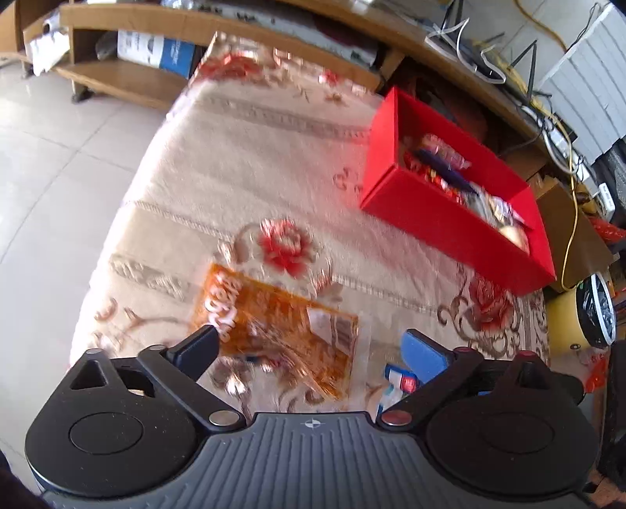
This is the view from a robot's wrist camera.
- point <523, 311> z-depth (centimetres): 34.0
- closest between point <254, 65> and the tablecloth at pixel <254, 165>: tablecloth at pixel <254, 165>
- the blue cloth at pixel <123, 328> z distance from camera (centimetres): Not found
- range to point <182, 42> (centimetres): 41.7
